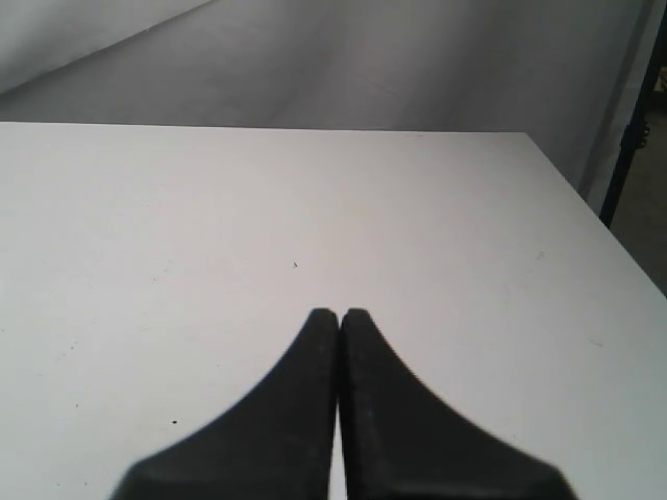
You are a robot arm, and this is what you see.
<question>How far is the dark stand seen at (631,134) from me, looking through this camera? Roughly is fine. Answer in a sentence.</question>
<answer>Seen from the camera, the dark stand seen at (631,134) lies at a depth of 89 centimeters.</answer>
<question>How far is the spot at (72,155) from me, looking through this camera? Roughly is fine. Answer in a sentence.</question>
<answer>Seen from the camera, the spot at (72,155) lies at a depth of 58 centimeters.</answer>
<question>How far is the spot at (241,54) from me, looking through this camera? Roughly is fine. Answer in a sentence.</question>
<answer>Seen from the camera, the spot at (241,54) lies at a depth of 84 centimeters.</answer>
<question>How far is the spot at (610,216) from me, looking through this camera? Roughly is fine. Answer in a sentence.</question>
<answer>Seen from the camera, the spot at (610,216) lies at a depth of 97 centimeters.</answer>
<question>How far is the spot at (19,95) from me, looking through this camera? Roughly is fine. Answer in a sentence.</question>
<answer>Seen from the camera, the spot at (19,95) lies at a depth of 86 centimeters.</answer>
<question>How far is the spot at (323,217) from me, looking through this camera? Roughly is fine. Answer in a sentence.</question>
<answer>Seen from the camera, the spot at (323,217) lies at a depth of 50 centimeters.</answer>
